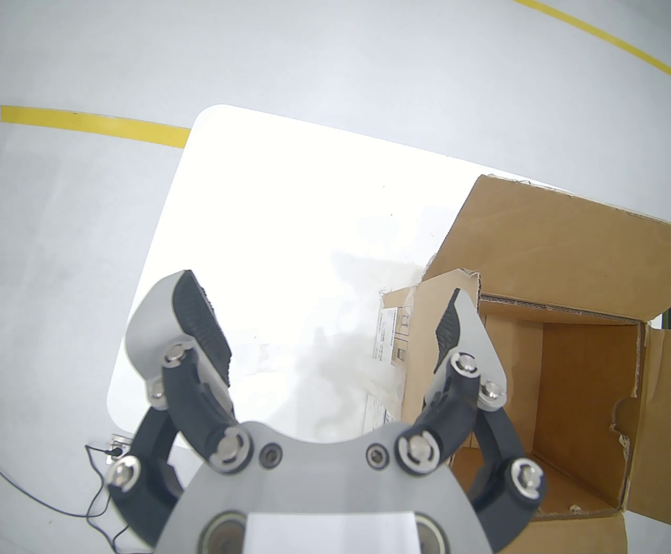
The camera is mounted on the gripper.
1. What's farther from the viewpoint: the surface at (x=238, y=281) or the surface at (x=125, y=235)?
The surface at (x=125, y=235)
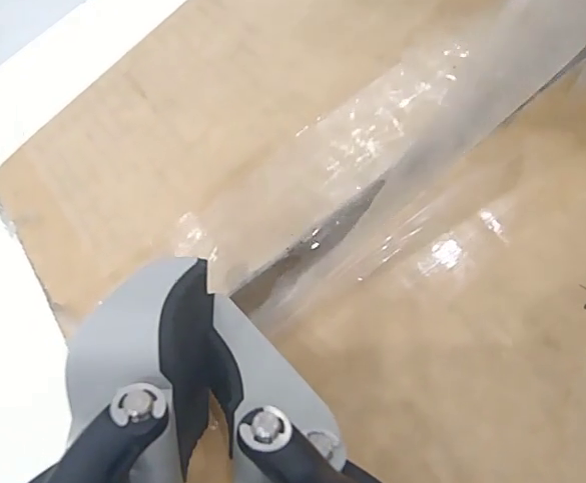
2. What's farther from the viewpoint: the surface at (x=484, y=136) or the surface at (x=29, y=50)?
The surface at (x=29, y=50)
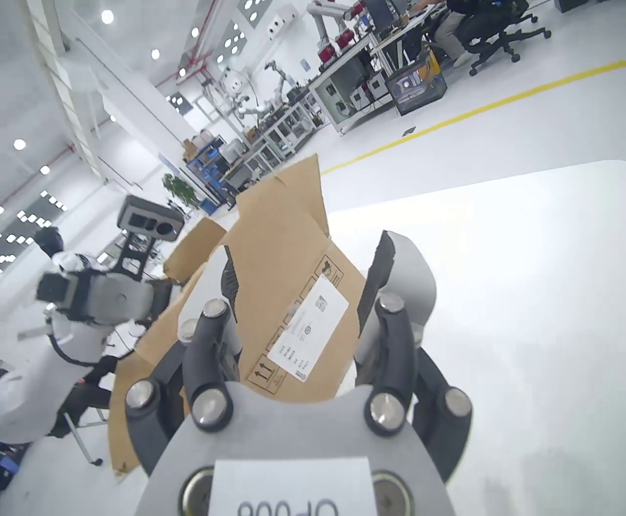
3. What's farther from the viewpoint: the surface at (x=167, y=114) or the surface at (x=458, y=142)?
The surface at (x=167, y=114)
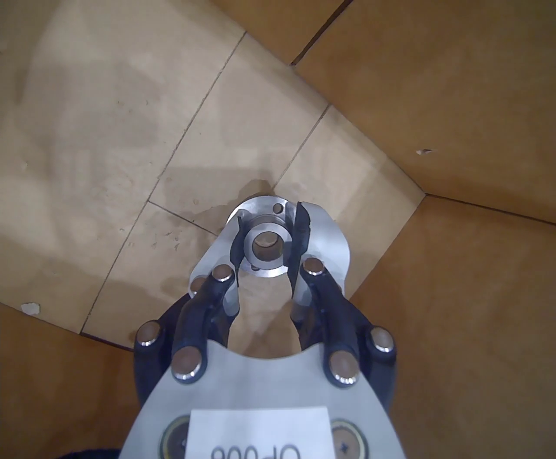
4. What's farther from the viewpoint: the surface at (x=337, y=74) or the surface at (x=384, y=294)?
The surface at (x=384, y=294)
